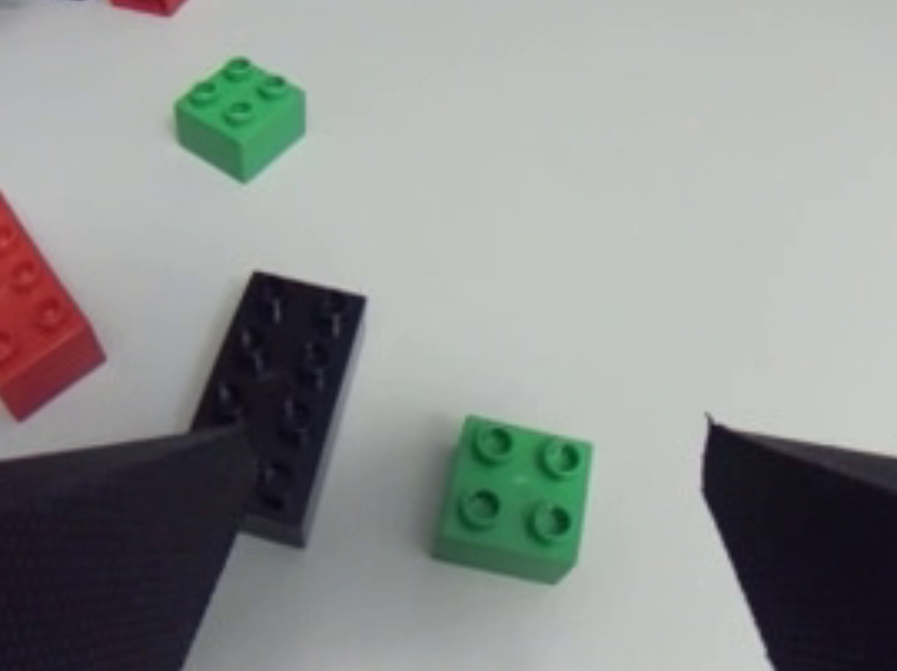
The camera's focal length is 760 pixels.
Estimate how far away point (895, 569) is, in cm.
6.3
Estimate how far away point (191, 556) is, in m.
0.088
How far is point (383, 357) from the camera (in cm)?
20.3
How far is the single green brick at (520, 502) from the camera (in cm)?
16.8
